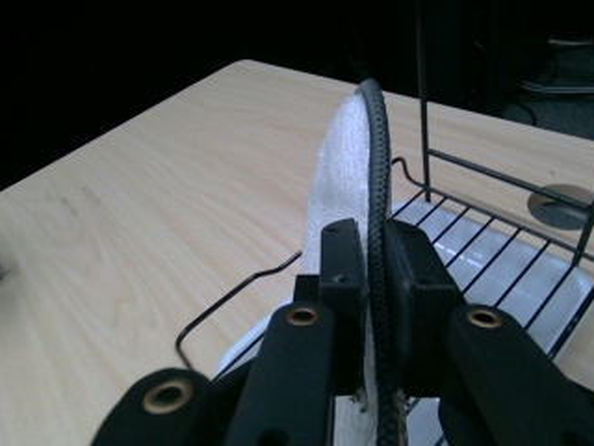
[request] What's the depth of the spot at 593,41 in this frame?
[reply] 143.1 cm
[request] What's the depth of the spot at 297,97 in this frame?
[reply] 50.3 cm
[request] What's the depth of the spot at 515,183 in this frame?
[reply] 22.0 cm
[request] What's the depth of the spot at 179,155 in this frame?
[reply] 47.7 cm
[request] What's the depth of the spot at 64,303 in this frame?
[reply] 35.1 cm
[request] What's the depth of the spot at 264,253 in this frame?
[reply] 32.5 cm
